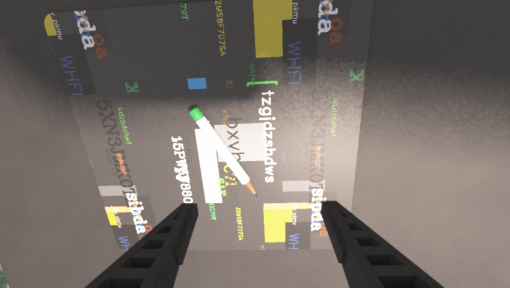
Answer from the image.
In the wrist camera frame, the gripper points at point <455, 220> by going down.
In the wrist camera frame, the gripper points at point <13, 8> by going up.
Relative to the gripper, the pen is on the left.
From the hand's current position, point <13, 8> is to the left.
